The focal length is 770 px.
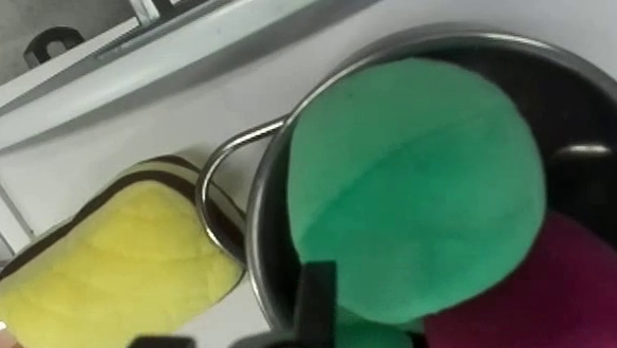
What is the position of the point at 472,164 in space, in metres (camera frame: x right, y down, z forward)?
(0.034, -0.002, 0.160)

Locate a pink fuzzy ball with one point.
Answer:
[542, 328]

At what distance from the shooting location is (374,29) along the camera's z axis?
0.251m

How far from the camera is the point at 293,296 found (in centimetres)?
23.5

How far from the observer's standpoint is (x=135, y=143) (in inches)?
10.89

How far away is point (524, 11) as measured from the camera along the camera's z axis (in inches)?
9.47

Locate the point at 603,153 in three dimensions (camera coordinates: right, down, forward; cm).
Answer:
(8.5, -0.6, 21.9)

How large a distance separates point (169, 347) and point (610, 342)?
0.104 metres

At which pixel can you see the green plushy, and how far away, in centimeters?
[415, 180], 16.0 centimeters

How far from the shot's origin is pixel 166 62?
0.695 ft

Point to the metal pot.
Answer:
(605, 138)

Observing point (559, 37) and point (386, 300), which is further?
point (559, 37)

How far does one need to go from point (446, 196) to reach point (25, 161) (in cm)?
17.9

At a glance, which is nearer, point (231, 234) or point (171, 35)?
point (171, 35)

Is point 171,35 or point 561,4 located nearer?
point 171,35

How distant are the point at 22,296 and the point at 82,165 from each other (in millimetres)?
53

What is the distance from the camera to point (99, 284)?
240 millimetres

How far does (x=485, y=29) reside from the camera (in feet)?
0.780

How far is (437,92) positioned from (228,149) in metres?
0.108

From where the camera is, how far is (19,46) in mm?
1145
